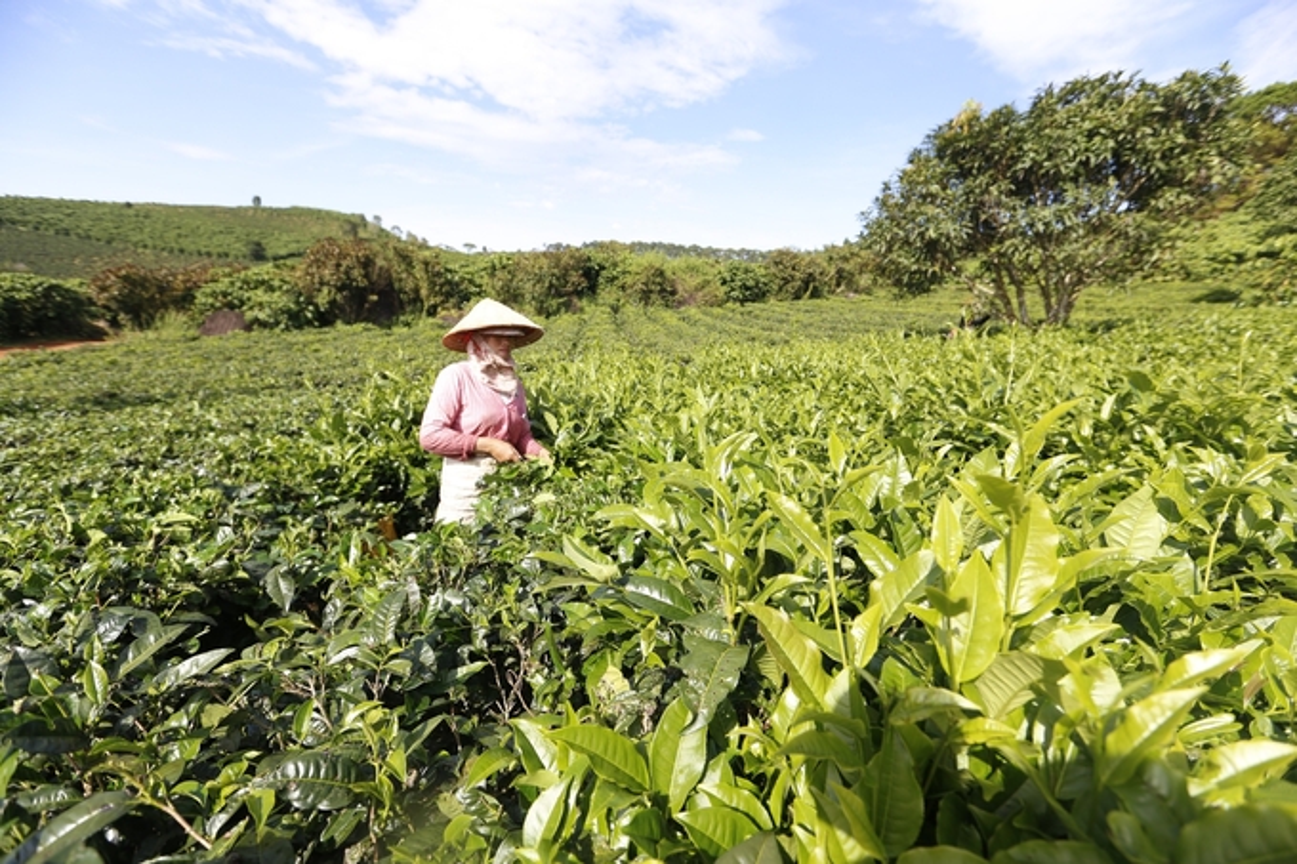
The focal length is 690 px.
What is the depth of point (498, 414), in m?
2.795
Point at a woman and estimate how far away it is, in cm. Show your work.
Location: (479, 407)
Edge pixels: (456, 521), (500, 304)
Size in pixels = √((500 − 456)² + (521 − 304)²) = 221 px
True size ≈ 89.4 cm
Distance from the camera = focal length × true size ÷ size in pixels = 690 × 89.4 ÷ 221 = 279.1 cm
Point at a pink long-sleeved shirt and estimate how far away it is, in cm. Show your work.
Location: (473, 416)
Edge pixels: (428, 407), (531, 428)
Size in pixels = √((531 − 428)² + (428 − 407)²) = 105 px
True size ≈ 42.1 cm
Distance from the camera = focal length × true size ÷ size in pixels = 690 × 42.1 ÷ 105 = 276.7 cm
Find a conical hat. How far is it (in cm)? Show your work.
Location: (491, 321)
Edge pixels: (441, 338), (538, 325)
Size in pixels = √((538 − 441)² + (338 − 325)²) = 98 px
True size ≈ 40.4 cm
Distance from the camera = focal length × true size ÷ size in pixels = 690 × 40.4 ÷ 98 = 284.4 cm
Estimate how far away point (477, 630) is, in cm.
140.7
